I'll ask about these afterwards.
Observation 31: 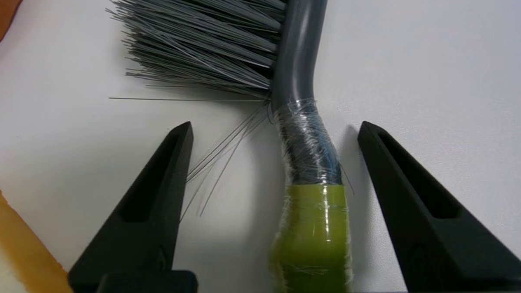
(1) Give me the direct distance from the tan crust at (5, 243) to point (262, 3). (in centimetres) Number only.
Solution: 12.8
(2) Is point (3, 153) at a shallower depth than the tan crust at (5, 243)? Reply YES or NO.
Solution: NO.
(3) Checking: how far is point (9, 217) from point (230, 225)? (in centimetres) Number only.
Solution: 8.6
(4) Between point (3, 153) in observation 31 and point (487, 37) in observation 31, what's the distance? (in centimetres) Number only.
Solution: 21.9
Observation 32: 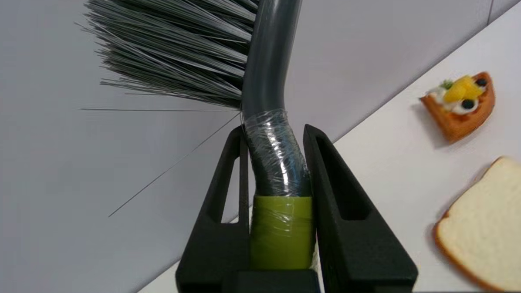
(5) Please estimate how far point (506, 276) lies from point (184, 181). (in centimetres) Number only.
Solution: 37.4
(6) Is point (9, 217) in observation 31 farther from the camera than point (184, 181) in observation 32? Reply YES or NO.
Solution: NO.
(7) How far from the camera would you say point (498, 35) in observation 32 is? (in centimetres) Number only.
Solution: 45.5
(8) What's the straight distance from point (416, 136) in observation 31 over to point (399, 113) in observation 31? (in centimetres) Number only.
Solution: 1.2
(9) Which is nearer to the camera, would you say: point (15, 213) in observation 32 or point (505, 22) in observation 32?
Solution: point (15, 213) in observation 32
